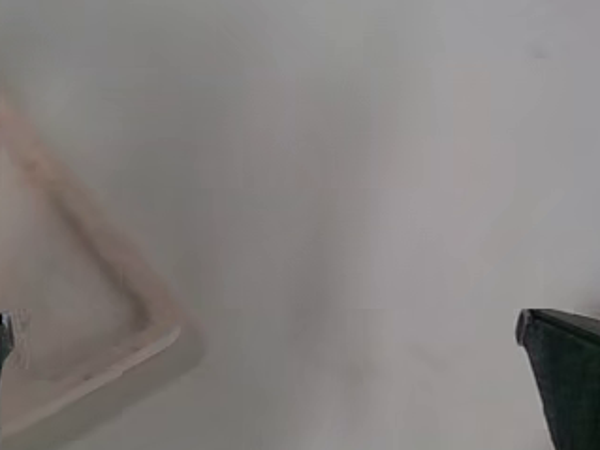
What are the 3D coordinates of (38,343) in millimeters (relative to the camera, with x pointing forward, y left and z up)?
(188, 69, -31)

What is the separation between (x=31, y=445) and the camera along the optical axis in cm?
16.7

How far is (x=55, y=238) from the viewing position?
0.704 feet

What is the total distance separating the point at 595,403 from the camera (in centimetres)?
8.6

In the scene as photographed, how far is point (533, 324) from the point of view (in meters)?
0.103

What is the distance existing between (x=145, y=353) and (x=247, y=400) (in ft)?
0.097

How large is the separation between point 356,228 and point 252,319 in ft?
0.168

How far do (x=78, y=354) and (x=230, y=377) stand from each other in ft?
0.132

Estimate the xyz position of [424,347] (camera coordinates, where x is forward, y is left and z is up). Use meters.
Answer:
(0.208, -0.034, -0.034)

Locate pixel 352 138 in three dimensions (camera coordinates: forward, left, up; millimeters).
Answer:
(270, -18, 30)

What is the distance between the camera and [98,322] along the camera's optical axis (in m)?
0.195

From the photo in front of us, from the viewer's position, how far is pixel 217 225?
0.224 meters

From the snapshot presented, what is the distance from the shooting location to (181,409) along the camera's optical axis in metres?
0.181

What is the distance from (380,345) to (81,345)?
0.081 metres

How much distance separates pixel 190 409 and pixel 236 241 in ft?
0.188

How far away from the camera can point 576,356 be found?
0.091 m

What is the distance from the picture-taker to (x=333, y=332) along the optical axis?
0.206m
